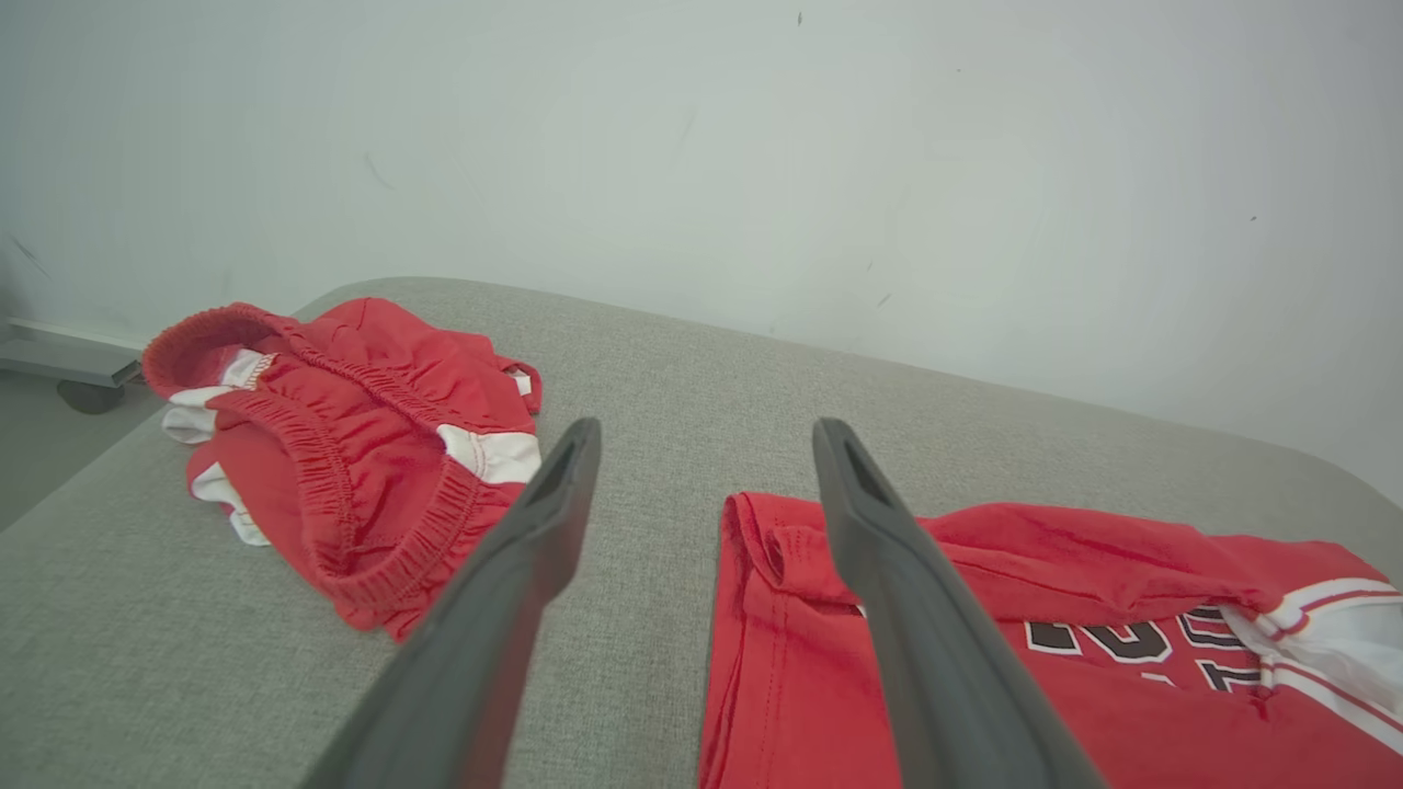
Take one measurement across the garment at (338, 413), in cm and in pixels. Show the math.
Actual size ≈ 12.8 cm
Opposite edges: (241, 537), (415, 317)
Size in the image = √((415 - 241)² + (537 - 317)²) = 280 px
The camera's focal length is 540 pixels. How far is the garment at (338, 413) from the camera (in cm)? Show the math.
Distance = focal length · actual size / size in the image = 540 · 12.8 / 280 = 24.7 cm
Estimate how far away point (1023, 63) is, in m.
0.486
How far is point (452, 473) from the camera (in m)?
0.200
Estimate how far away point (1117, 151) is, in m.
0.522
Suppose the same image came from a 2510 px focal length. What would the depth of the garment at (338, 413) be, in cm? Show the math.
Distance = focal length · actual size / size in the image = 2510 · 12.8 / 280 = 114.7 cm
